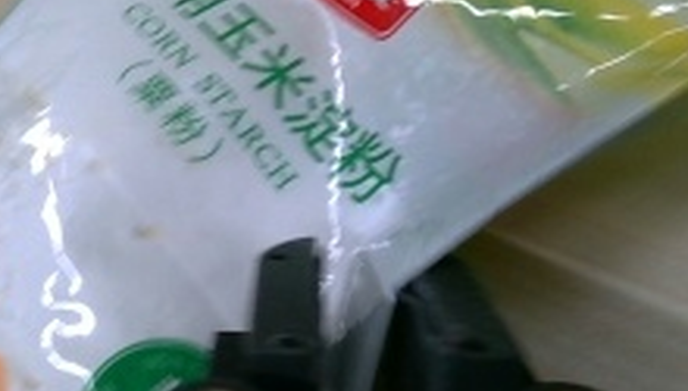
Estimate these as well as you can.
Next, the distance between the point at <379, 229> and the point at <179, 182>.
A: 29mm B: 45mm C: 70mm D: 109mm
A

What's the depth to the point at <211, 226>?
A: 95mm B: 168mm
A

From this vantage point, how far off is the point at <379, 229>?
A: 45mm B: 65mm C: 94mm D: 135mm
C

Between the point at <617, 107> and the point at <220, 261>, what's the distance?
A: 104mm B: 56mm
B

